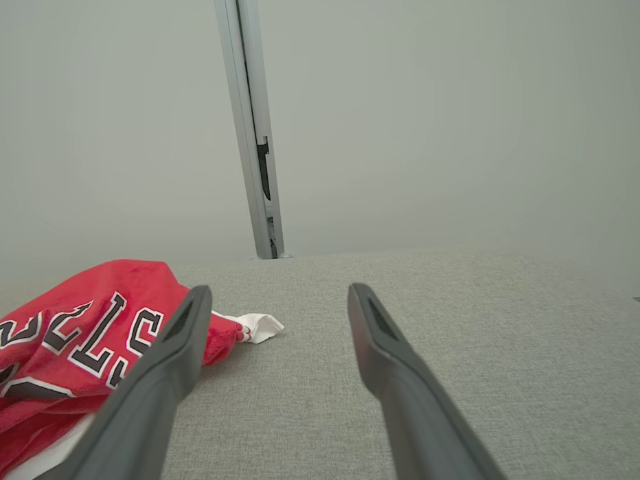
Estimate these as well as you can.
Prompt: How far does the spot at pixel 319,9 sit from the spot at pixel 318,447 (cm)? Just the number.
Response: 65.4

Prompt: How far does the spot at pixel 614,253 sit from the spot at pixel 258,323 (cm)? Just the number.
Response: 87.4

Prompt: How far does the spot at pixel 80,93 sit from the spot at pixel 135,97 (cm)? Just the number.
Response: 11.3

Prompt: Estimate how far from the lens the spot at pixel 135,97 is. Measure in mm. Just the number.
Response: 610

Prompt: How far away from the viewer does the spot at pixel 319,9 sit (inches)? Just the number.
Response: 23.2

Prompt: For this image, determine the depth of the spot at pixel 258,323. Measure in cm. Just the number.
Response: 29.8

